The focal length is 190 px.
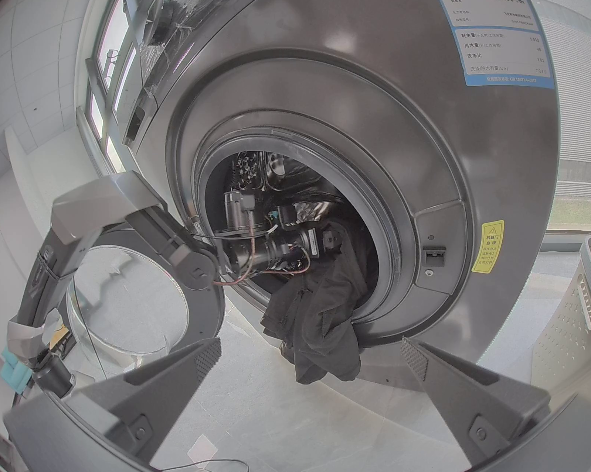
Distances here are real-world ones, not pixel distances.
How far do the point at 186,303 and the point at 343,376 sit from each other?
0.34 metres

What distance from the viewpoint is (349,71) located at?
0.10 meters

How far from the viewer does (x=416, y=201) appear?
0.14 metres

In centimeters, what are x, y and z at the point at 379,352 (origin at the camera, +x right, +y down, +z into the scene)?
(14.7, 20.7, 28.9)

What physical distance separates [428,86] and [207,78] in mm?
189

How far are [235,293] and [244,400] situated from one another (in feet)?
1.27

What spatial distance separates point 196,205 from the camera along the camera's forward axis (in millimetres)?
301

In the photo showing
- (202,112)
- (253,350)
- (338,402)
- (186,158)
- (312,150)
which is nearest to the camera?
(312,150)

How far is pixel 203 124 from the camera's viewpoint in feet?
0.64

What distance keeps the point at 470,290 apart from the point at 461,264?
0.116 ft

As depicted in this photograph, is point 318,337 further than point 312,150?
Yes

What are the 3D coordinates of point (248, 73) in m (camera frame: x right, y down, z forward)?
(-0.041, -0.137, 0.132)

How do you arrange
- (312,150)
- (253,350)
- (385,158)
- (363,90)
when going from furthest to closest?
(253,350)
(312,150)
(385,158)
(363,90)

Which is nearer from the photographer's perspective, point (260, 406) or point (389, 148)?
point (389, 148)

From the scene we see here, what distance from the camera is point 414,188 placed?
0.13m

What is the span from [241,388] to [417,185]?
0.74 metres

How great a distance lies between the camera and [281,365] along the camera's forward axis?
1.840 feet

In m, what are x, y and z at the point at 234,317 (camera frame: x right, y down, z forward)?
(-0.292, 0.381, 0.846)

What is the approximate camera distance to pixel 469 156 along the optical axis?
9.0cm

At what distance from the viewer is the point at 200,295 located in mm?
372

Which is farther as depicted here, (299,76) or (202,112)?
(202,112)

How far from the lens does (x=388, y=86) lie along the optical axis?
0.09 metres
